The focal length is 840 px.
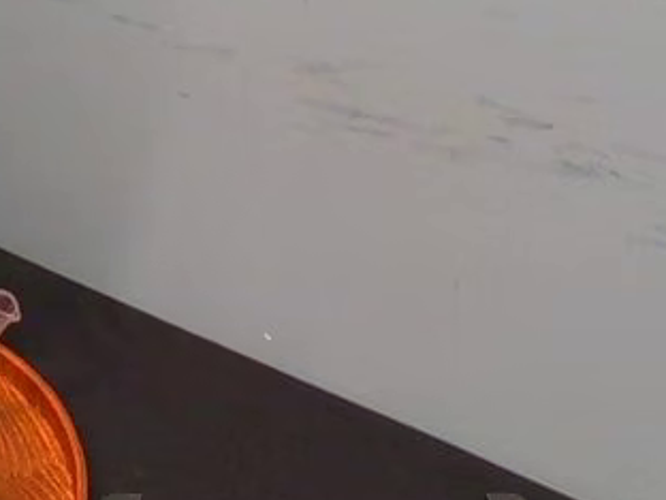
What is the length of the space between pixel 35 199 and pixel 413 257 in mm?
274

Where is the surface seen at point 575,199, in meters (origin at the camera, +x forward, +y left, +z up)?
(0.427, -0.120, 0.025)

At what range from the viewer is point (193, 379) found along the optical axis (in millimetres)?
483

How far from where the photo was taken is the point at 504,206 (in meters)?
0.442

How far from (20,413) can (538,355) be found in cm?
27.0

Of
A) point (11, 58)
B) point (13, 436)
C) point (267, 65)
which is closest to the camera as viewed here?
point (13, 436)

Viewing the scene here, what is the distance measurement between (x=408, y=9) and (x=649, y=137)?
0.135 m

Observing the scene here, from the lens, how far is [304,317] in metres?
0.506

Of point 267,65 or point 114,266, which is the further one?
point 114,266

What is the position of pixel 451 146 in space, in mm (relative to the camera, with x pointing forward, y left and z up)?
(446, -61, 54)

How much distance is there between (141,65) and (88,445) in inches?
9.27

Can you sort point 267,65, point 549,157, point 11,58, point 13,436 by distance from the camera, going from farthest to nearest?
point 11,58
point 267,65
point 549,157
point 13,436

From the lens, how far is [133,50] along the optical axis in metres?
0.512

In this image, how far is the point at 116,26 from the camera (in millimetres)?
513

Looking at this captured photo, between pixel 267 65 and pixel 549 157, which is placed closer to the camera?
pixel 549 157

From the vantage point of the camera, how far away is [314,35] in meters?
0.462

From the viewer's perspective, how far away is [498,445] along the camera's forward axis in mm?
474

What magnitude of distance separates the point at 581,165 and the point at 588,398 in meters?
0.123

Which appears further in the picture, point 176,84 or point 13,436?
point 176,84

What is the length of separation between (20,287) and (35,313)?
0.121 ft

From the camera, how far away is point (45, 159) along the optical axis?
0.561 m

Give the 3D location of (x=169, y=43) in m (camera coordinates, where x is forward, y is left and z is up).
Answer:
(0.501, 0.098, 0.123)

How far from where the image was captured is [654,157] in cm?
40.7
